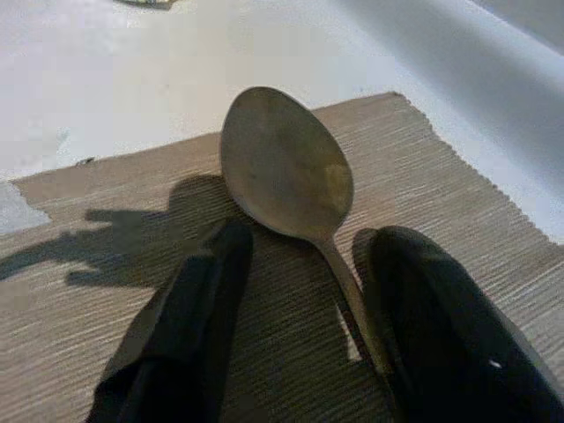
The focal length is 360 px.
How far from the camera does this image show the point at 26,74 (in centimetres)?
14.9

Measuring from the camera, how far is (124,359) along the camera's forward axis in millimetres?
66

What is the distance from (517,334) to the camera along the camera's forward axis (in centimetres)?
6.3

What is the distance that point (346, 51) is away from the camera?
17.1 centimetres

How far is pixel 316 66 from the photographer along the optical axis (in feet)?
0.533

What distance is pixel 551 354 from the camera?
0.306 ft

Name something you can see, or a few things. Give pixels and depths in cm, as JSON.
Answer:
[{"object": "spoon", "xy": [286, 172], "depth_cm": 12.4}]

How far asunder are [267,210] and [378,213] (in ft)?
0.117

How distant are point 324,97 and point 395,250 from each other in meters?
0.080

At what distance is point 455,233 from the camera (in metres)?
0.113

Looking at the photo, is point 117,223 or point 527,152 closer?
point 117,223

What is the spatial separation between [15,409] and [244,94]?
0.389 feet

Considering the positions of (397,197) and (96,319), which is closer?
(96,319)

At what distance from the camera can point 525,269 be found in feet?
0.353

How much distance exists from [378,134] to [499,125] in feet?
0.149

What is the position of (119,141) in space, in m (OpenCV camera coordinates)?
(-0.060, -0.025, 0.128)

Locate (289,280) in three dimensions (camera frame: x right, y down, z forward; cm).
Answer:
(0.1, 1.9, 10.0)

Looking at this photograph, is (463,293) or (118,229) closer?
(463,293)
